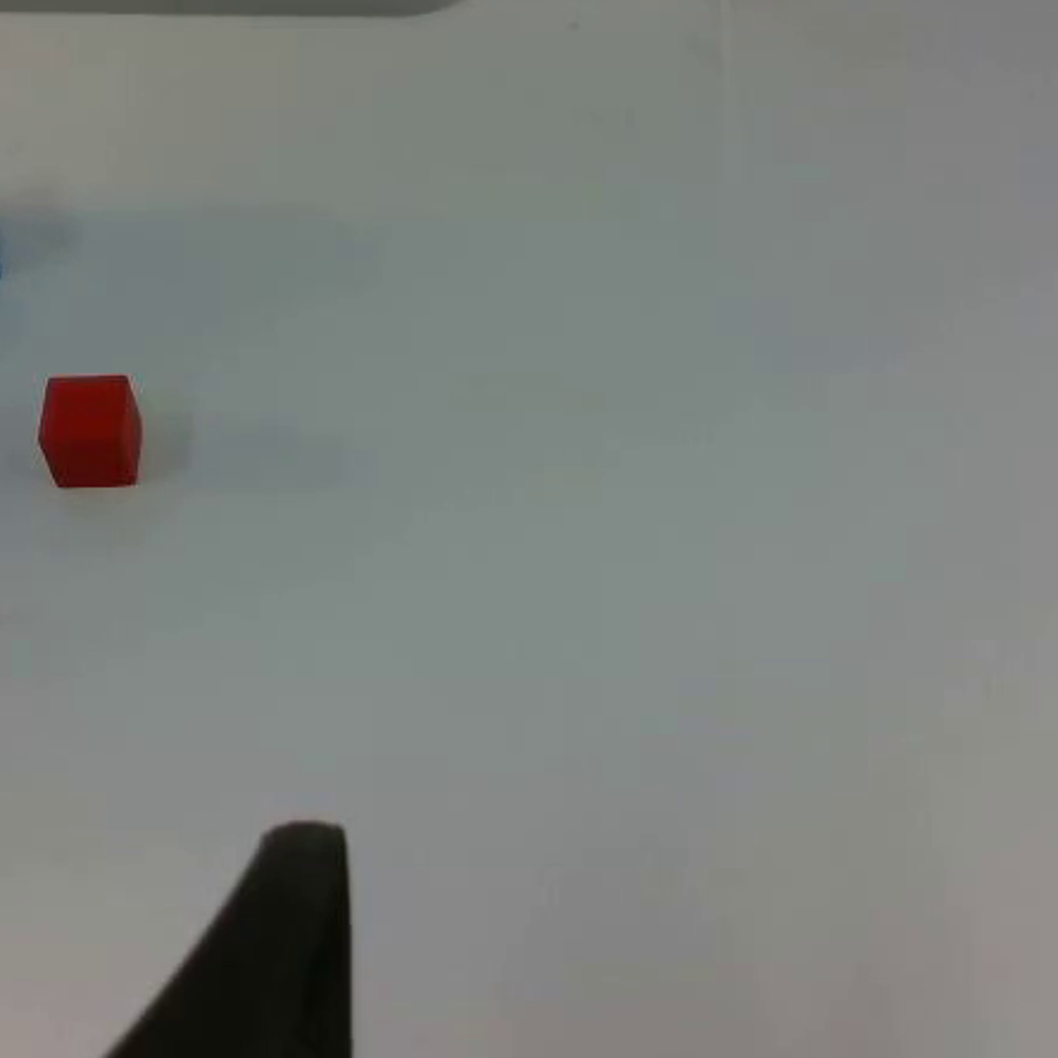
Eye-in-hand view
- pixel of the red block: column 89, row 431
